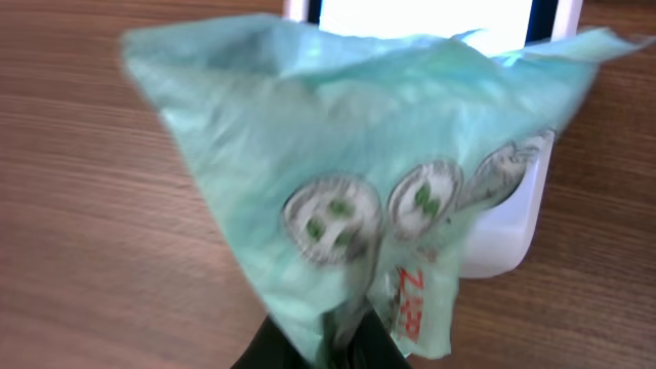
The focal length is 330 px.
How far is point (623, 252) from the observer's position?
15.2 centimetres

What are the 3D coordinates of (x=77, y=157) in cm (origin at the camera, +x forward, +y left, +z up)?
(21.4, 16.1, 1.7)

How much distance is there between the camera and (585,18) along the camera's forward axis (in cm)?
17.6

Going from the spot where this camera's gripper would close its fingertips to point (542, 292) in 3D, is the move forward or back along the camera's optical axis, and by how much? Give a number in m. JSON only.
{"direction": "forward", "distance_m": 0.060}

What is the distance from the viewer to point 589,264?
153mm

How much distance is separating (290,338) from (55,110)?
0.824 feet

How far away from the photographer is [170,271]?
18.7 centimetres

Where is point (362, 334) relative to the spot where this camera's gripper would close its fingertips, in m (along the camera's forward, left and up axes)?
(-0.028, -0.008, 0.004)

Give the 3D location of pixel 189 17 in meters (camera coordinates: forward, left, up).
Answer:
(0.221, 0.091, 0.111)

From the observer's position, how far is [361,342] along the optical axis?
64 millimetres

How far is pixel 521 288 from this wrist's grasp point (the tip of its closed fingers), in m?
0.113

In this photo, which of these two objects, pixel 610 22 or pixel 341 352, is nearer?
pixel 341 352

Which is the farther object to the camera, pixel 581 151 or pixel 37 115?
pixel 37 115

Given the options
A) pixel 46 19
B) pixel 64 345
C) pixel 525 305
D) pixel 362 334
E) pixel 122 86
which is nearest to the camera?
pixel 362 334

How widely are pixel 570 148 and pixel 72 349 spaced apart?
0.291 m

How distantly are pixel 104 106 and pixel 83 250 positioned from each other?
0.308 ft

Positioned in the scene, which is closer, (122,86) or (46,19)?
(122,86)

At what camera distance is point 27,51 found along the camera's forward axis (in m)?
0.239

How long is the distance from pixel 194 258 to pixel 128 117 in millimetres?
104

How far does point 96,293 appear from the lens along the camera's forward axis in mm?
192

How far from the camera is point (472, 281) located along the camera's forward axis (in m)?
0.160

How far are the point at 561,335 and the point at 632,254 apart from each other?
0.164 feet

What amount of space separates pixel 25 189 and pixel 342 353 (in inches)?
9.79

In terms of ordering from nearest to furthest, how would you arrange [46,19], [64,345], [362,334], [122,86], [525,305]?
[362,334] < [525,305] < [64,345] < [122,86] < [46,19]

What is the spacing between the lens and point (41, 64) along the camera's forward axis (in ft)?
0.770

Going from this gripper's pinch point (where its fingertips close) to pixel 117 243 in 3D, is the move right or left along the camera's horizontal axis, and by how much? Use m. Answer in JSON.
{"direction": "left", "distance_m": 0.123}

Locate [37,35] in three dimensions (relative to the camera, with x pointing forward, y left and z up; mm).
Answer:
(241, 210, 108)
